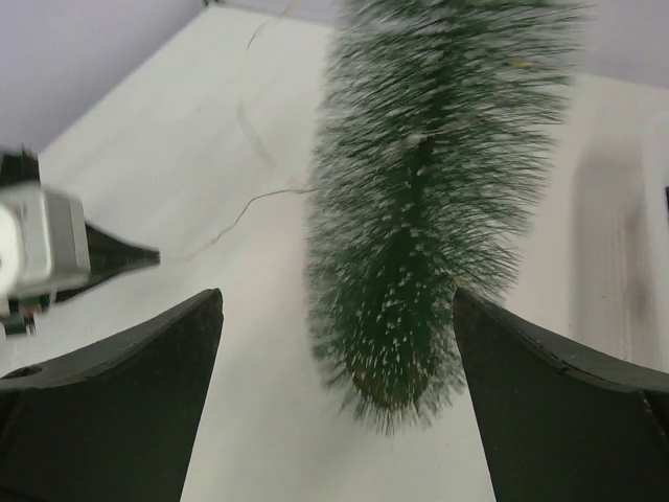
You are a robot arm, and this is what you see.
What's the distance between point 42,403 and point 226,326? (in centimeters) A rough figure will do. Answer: Around 36 cm, point to point.
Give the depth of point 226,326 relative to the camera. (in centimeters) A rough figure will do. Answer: 41 cm or so.
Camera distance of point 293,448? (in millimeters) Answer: Approximately 345 mm.
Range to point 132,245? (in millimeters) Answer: Estimated at 307 mm.
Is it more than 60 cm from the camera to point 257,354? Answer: Nope
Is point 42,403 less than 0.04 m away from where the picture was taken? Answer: Nope
